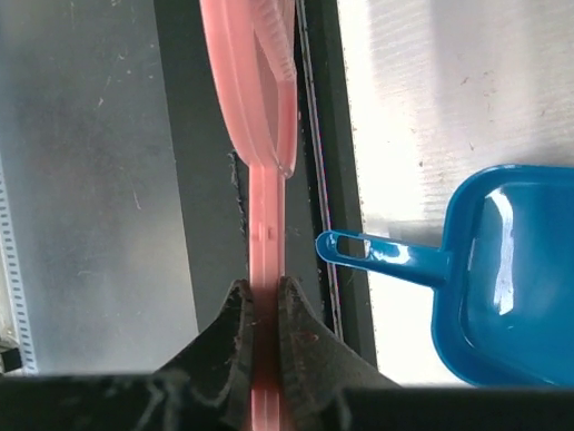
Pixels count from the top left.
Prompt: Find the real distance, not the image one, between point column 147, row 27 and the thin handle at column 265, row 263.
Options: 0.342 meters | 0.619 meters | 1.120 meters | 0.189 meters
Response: 0.342 meters

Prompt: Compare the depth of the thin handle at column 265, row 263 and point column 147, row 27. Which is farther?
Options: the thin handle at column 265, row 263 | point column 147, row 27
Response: point column 147, row 27

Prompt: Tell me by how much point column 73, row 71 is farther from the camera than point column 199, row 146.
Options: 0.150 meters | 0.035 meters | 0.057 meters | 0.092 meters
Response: 0.092 meters

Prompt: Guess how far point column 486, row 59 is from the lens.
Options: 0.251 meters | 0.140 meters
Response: 0.251 meters

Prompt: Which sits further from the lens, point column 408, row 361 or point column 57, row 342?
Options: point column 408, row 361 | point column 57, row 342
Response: point column 57, row 342

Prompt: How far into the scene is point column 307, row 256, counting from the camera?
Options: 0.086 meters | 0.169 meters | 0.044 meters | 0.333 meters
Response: 0.333 meters

